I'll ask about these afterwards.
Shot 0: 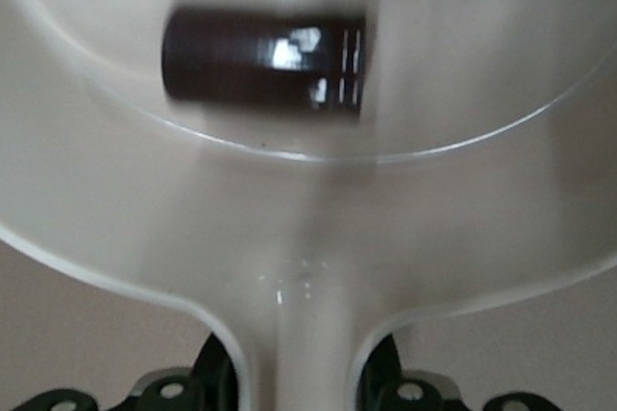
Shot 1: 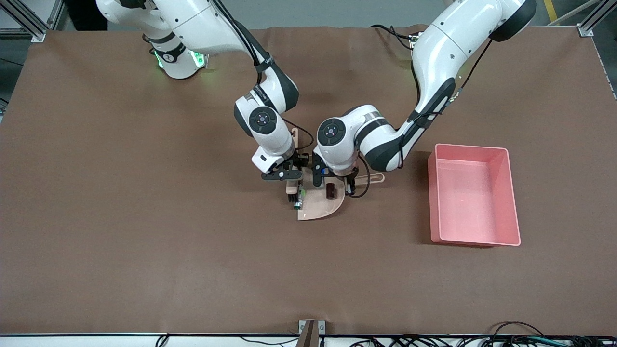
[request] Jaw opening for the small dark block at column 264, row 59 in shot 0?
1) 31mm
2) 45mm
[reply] 1)
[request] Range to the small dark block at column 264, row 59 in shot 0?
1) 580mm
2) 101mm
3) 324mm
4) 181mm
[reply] 4)
